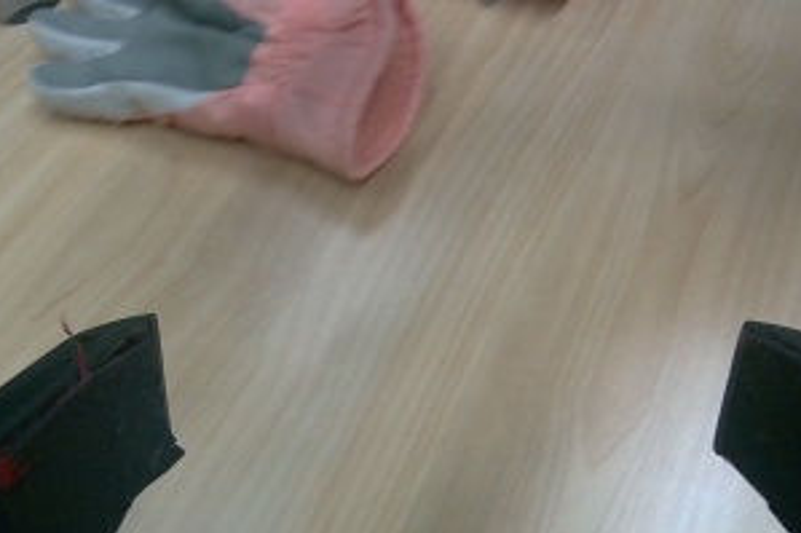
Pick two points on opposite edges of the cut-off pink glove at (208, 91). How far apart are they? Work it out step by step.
Actual span: about 18.9 cm
Opposite edges: (33, 91), (421, 91)
Span in the image = 421 - 33 = 388 px
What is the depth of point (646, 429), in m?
0.205
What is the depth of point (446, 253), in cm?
24.4
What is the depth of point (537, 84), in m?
0.286
